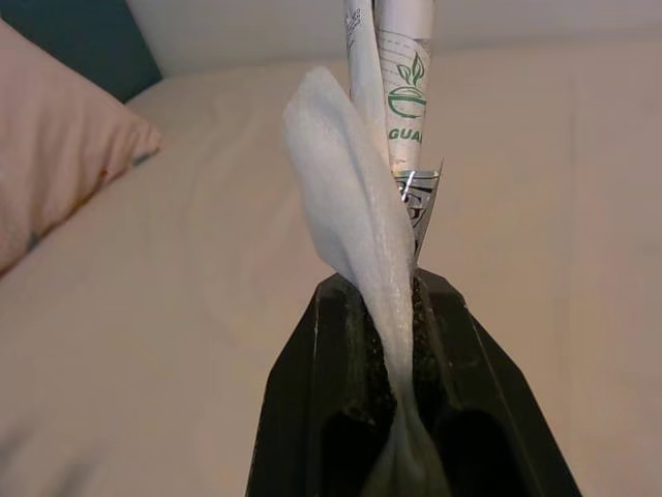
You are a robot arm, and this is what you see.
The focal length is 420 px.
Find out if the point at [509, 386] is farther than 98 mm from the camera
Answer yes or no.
no

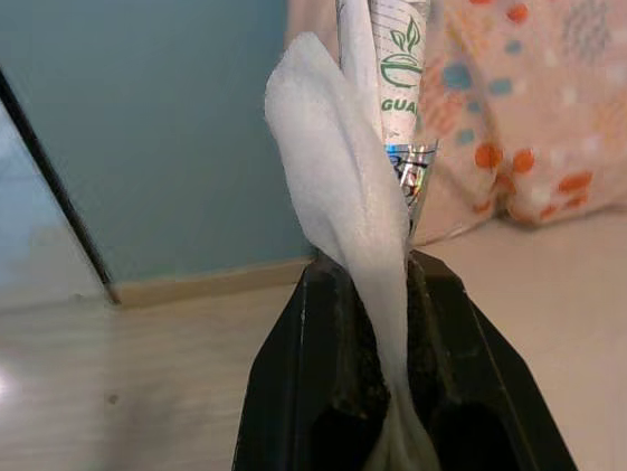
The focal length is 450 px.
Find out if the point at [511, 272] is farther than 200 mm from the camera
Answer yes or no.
yes

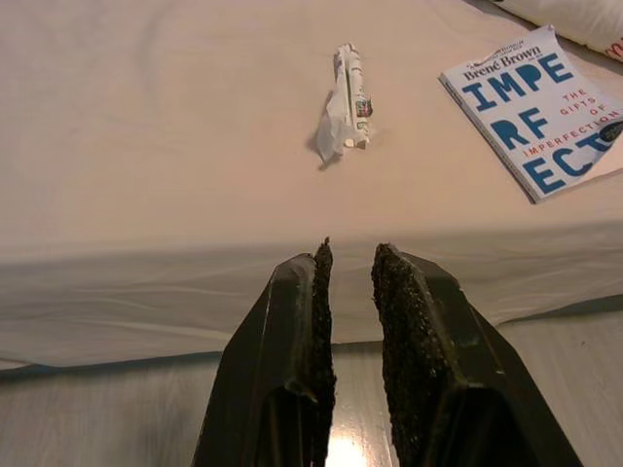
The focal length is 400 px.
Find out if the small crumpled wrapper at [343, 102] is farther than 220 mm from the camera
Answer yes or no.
yes

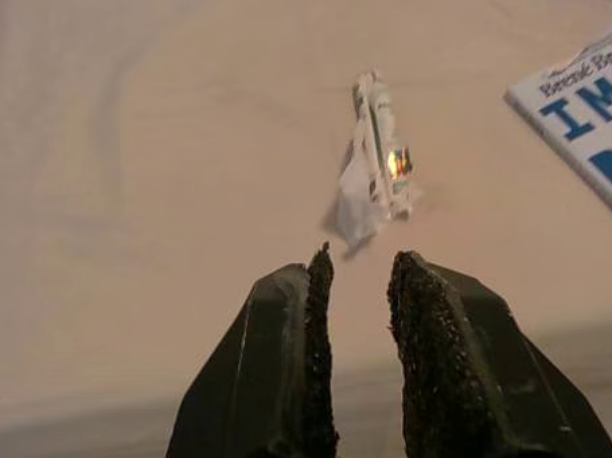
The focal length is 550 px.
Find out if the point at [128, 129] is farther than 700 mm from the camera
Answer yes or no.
no

